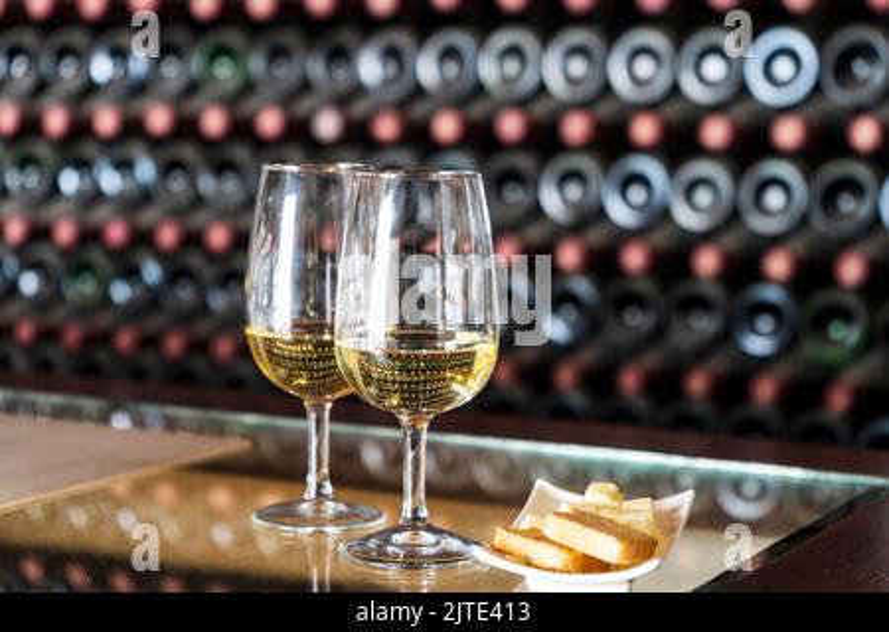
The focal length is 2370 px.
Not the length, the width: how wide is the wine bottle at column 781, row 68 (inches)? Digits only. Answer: 2.7
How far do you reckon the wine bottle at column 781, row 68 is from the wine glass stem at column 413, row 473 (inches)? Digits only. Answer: 36.1
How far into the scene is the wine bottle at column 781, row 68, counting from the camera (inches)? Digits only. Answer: 76.6
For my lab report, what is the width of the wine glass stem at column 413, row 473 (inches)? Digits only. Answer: 0.4
